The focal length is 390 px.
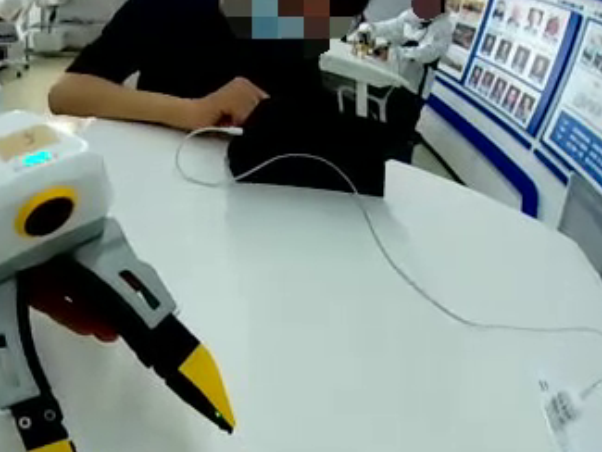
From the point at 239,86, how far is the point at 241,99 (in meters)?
0.024

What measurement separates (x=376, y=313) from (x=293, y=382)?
0.416 feet

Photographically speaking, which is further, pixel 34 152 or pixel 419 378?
pixel 419 378

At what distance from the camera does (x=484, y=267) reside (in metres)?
0.531

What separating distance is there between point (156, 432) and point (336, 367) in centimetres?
15.0

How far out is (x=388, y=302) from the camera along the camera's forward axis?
384 mm

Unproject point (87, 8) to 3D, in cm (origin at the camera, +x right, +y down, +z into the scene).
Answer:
(-206.1, -256.0, 337.6)

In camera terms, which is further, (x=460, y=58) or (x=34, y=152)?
(x=460, y=58)

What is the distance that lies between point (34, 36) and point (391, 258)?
4.744 m

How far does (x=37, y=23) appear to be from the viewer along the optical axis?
3.274 m

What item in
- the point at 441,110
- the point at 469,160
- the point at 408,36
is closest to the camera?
the point at 408,36

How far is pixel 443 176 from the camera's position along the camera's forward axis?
337.8cm

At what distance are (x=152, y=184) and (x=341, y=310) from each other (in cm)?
25.2

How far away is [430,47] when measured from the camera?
209.7 cm

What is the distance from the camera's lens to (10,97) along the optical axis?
246.8 cm

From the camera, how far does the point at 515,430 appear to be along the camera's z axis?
0.306 m

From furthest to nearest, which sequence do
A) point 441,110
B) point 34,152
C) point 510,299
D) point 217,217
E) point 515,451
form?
point 441,110 > point 510,299 > point 217,217 > point 515,451 > point 34,152

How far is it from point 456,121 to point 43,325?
3.711 metres

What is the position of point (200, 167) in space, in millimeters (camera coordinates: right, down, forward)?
(-124, -77, 487)

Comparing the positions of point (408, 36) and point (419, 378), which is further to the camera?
point (408, 36)

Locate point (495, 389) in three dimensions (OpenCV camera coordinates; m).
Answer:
(0.209, 0.148, 0.341)

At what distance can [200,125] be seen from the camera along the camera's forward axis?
0.558 m

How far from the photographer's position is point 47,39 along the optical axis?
11.278 ft
